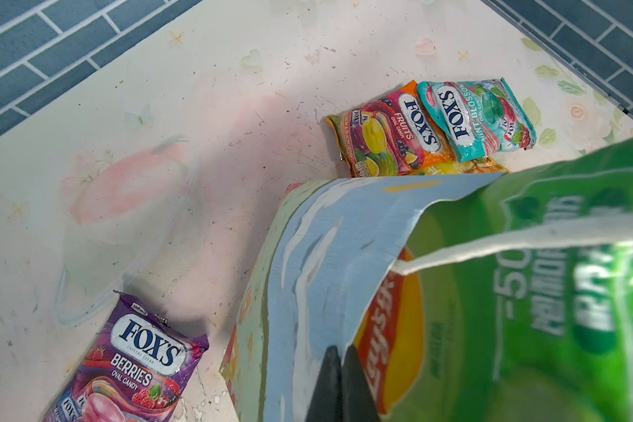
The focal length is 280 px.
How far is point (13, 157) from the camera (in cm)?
40.3
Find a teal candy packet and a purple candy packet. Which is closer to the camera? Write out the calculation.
Teal candy packet: pixel (478, 113), depth ≈ 39.1 cm
Purple candy packet: pixel (135, 371), depth ≈ 31.3 cm
Comparison: 31.3 < 39.1
Closer to the camera: purple candy packet
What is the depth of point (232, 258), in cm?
37.6
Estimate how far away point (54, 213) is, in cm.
38.3
